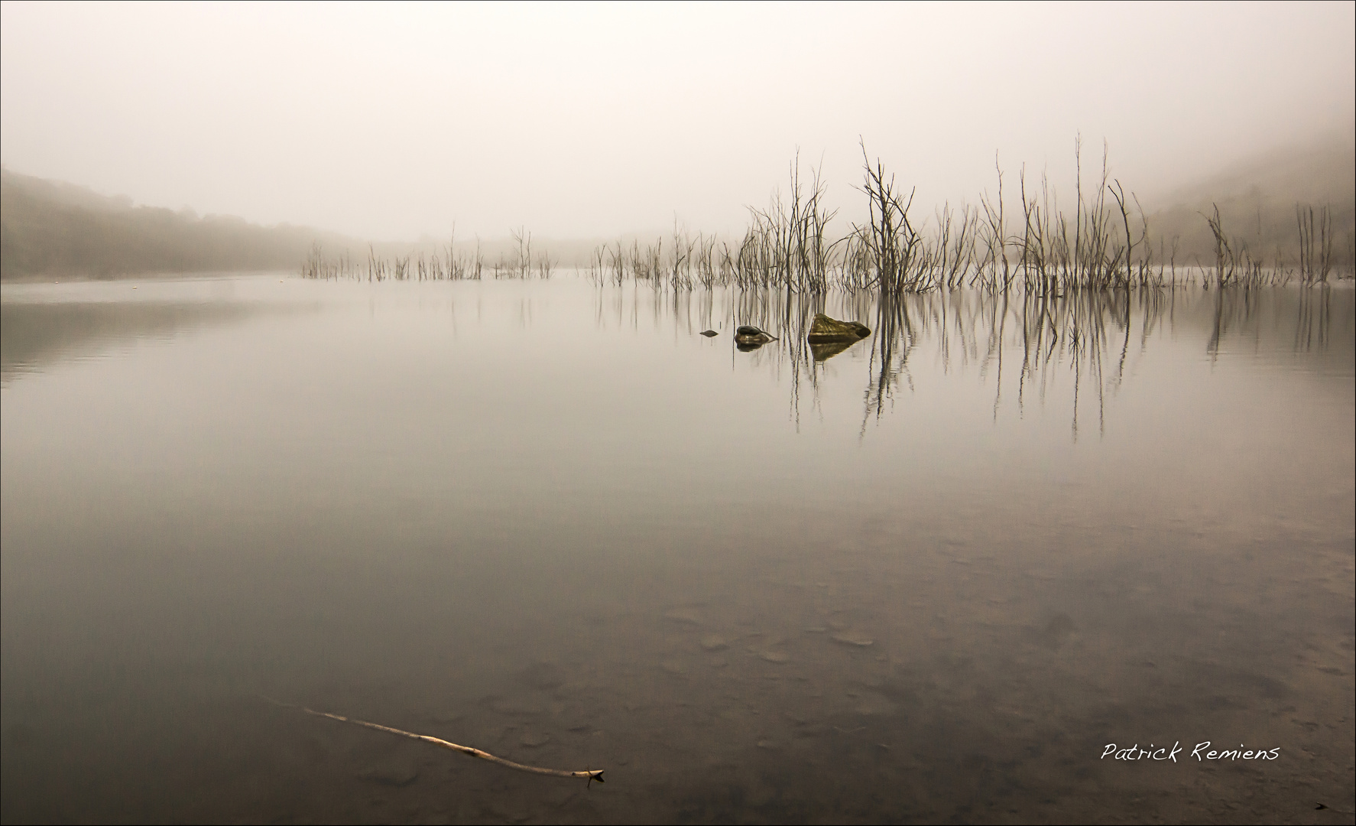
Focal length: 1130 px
Question: From this vantage point, how far off is the driftwood stick? Use metres. Reply in plain English.
Answer: The distance between the camera and the driftwood stick comes out to 3.4 m.

